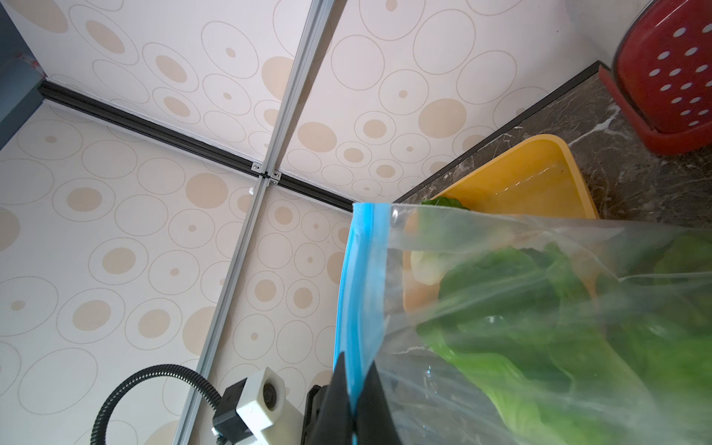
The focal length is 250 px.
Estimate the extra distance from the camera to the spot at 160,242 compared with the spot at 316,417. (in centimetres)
38.9 centimetres
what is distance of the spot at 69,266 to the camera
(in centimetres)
53.7 centimetres
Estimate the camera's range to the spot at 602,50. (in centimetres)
25.7 centimetres
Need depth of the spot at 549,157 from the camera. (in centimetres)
39.6 centimetres
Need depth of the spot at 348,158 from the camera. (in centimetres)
72.6 centimetres
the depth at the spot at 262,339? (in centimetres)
66.6 centimetres
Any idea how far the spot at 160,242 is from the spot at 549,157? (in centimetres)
84.7 centimetres
